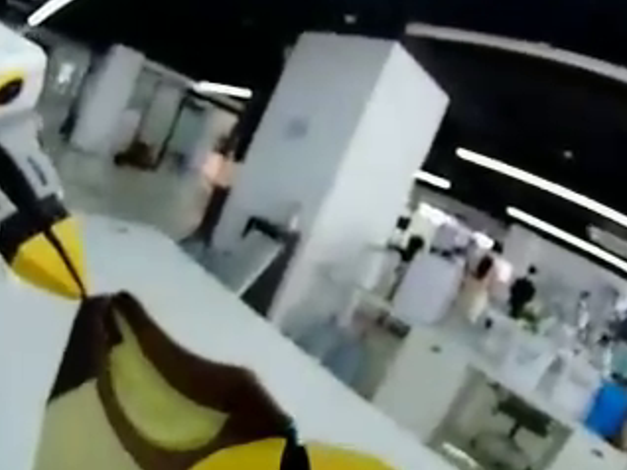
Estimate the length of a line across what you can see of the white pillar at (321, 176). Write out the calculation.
True size: about 144.1 cm
Opposite edges: (250, 144), (399, 211)
Size in the image = sqrt((399 - 250)^2 + (211 - 144)^2) = 163 px
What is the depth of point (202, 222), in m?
3.998
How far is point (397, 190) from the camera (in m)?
3.566
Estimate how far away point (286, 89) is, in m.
3.430
